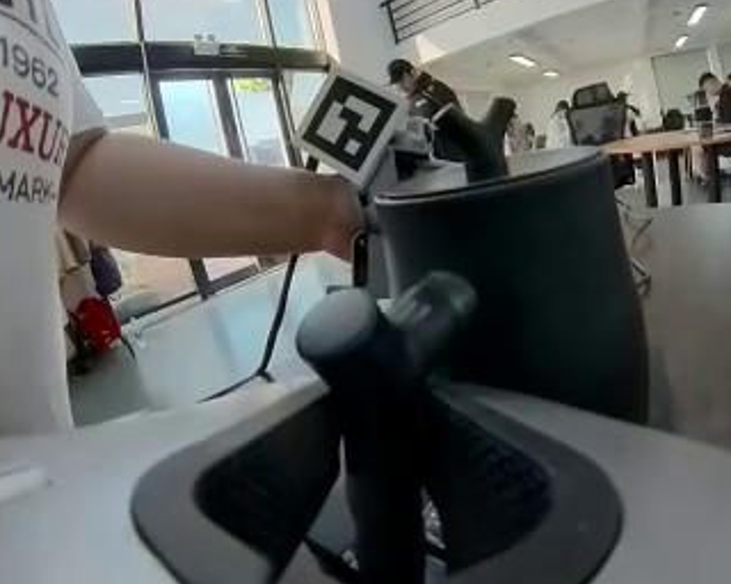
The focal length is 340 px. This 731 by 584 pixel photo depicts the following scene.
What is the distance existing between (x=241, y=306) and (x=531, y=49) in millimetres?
5022

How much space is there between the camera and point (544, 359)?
0.312 ft

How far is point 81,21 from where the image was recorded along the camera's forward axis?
1951 mm

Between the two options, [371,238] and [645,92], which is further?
[645,92]

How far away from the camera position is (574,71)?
210.20 inches

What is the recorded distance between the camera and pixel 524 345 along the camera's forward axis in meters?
0.095

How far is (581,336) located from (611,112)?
8.897 ft

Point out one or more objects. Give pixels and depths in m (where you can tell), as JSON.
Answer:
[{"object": "forearm", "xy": [195, 199]}, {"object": "black handle", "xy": [380, 436], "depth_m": 0.088}]

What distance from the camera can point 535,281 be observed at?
0.090 meters

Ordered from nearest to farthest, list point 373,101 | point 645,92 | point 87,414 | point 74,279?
1. point 373,101
2. point 87,414
3. point 74,279
4. point 645,92

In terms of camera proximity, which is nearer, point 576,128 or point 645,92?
point 576,128

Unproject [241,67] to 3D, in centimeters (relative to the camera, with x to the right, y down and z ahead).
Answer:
(-137.4, -232.7, 306.1)

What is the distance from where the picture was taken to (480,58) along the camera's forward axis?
402.7 centimetres

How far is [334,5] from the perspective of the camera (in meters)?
3.486

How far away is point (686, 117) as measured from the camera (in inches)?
183.49

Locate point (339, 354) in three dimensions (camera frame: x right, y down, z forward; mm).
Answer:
(-6, 14, 80)

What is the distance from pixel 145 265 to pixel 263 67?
2.456 metres

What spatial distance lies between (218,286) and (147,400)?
1.850 metres
